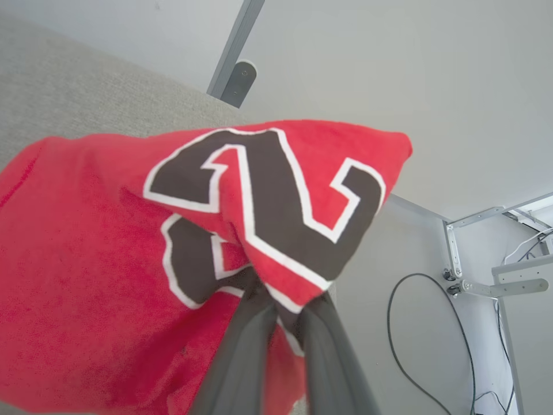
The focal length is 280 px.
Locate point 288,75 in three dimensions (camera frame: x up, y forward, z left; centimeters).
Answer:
(26.8, 57.6, -2.6)

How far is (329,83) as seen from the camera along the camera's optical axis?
0.594 metres

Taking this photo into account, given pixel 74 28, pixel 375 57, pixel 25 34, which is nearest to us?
pixel 25 34

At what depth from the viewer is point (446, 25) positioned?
1.535 ft

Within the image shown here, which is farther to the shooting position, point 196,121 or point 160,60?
point 160,60

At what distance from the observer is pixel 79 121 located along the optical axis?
0.236 metres

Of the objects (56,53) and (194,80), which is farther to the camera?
(194,80)

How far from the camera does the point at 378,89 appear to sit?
0.593 m

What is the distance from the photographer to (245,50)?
528 millimetres

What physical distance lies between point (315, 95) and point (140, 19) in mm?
354

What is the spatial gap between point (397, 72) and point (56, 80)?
0.554m

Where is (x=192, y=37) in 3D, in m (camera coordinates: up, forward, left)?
(0.253, 0.421, 0.125)

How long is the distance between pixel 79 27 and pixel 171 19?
13.4 centimetres

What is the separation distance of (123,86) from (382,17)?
0.438m

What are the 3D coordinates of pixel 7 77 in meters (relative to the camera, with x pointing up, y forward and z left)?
(0.103, 0.221, 0.214)

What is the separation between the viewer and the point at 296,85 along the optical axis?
597mm

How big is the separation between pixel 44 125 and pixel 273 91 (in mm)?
466

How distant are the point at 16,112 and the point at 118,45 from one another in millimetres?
276

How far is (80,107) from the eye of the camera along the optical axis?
242 millimetres

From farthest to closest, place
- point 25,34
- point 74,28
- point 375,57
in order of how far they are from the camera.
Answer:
point 375,57
point 74,28
point 25,34

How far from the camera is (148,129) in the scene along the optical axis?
0.875 feet

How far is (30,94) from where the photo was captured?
8.83 inches

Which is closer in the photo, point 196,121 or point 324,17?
point 196,121
